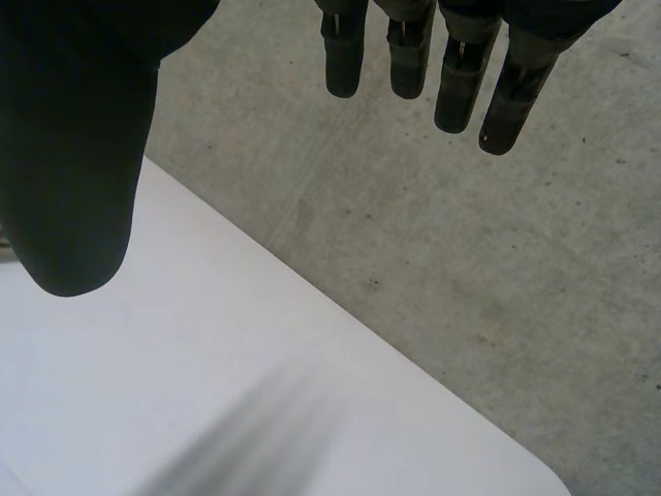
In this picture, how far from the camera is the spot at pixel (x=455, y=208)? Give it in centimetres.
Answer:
66.4 cm
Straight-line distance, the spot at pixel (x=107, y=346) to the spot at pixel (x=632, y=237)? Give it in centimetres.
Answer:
69.4 cm
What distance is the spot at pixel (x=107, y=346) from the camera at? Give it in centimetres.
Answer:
39.6 cm
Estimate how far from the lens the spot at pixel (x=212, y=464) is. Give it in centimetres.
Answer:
34.2 cm
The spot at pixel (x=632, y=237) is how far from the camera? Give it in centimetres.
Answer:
58.6 cm
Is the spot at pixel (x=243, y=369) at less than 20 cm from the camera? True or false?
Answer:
False
